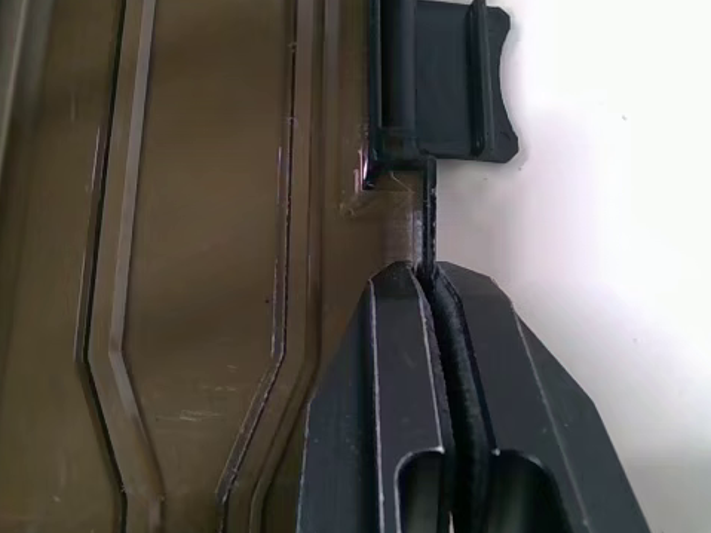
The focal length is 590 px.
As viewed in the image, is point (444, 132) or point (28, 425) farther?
point (444, 132)

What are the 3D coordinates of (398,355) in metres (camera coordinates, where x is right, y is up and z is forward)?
(0.005, -0.010, 0.067)

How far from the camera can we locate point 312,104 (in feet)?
0.369

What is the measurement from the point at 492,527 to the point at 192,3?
10.6cm

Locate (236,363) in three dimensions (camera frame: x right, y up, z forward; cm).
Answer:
(-1.9, -1.6, 9.4)

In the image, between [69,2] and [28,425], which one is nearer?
[28,425]

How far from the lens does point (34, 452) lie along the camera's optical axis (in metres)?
0.086

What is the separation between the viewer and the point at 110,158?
0.102 meters

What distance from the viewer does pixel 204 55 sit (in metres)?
0.111

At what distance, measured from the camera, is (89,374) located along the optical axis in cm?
9.1

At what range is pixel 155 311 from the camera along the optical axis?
9.5 cm

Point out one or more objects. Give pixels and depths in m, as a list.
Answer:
- black latch (459, 86): 0.115 m

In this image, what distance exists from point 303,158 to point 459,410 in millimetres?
61

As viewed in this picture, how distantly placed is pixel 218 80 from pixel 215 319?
0.153ft

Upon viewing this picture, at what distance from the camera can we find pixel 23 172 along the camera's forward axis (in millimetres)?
98

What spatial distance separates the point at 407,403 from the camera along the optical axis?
0.204ft

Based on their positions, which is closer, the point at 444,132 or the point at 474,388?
the point at 474,388

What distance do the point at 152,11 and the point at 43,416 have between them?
0.077 metres
